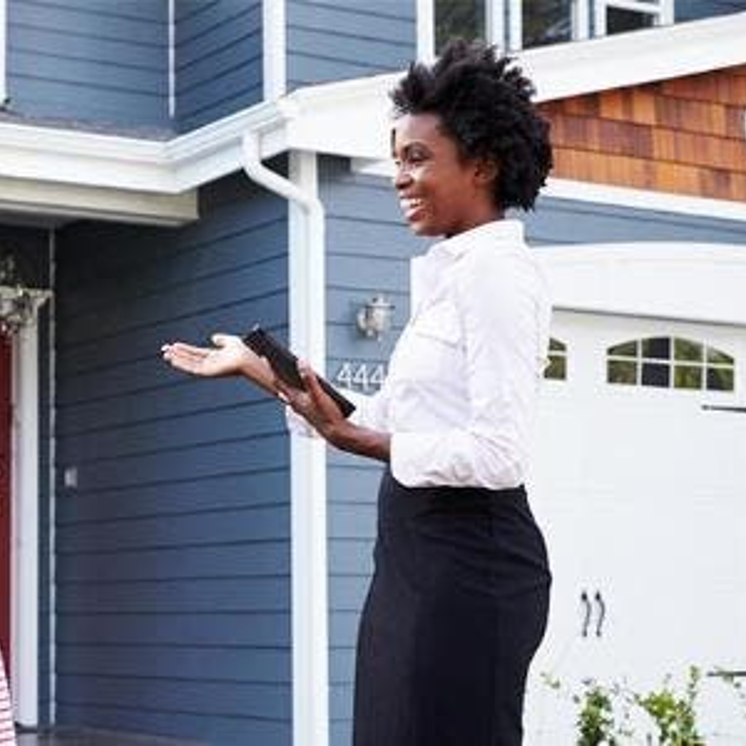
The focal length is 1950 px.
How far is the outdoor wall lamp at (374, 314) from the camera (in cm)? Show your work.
Edge pixels: (376, 294), (376, 340)
True size ≈ 20.6 cm
Size in pixels = 340 − 294 = 46 px
Depth = focal length × true size ÷ size in pixels = 1950 × 20.6 ÷ 46 = 873.3 cm
